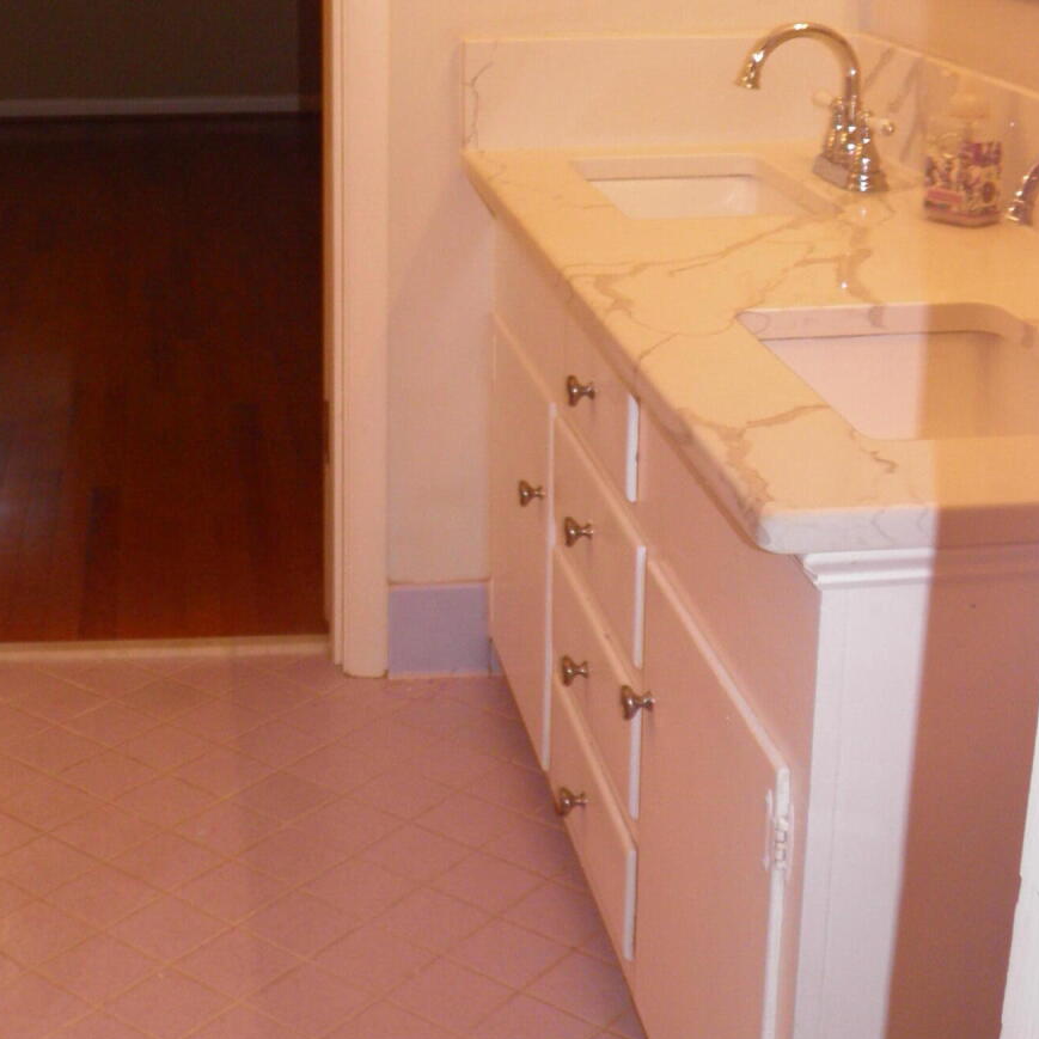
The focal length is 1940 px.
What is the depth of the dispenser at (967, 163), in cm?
229.6
